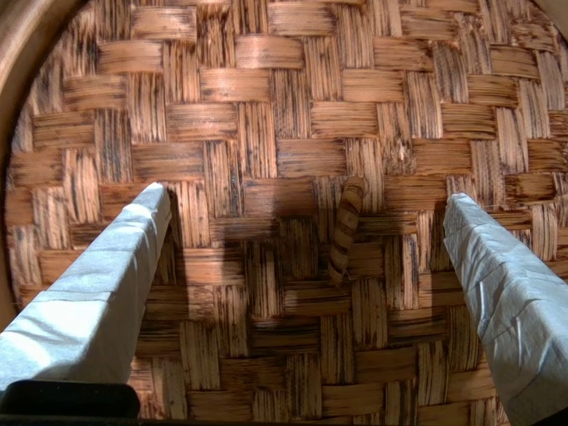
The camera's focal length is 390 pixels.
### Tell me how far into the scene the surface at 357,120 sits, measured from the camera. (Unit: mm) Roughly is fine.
141 millimeters.

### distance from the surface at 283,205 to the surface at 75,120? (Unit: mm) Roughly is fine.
80 millimeters.

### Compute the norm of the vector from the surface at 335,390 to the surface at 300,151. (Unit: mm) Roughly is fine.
89 millimeters.

